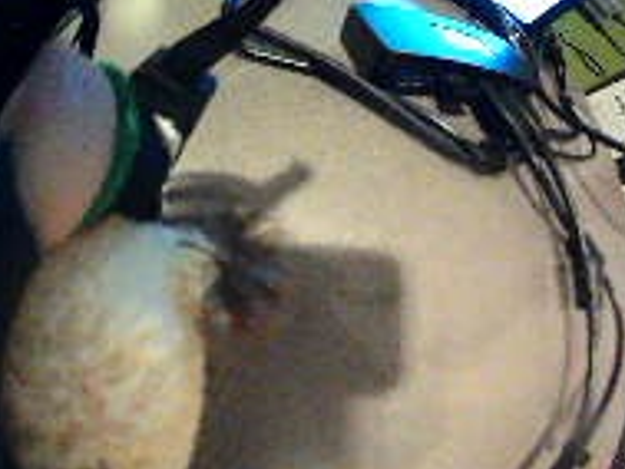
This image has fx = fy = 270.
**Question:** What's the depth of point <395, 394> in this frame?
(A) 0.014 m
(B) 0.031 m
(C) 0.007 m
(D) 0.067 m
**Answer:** D

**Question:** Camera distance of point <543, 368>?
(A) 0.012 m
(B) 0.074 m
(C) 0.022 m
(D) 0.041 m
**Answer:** B

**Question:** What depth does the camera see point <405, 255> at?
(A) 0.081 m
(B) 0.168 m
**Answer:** A

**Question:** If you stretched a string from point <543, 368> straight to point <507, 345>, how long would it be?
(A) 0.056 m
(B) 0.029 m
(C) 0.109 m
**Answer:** B

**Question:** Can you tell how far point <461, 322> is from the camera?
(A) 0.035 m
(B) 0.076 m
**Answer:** B

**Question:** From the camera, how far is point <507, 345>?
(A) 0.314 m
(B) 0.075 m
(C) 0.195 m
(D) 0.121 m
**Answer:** B

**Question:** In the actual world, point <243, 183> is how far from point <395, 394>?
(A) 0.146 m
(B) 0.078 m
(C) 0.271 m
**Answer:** B

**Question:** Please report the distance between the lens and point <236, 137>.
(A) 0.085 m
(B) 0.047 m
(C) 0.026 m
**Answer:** A

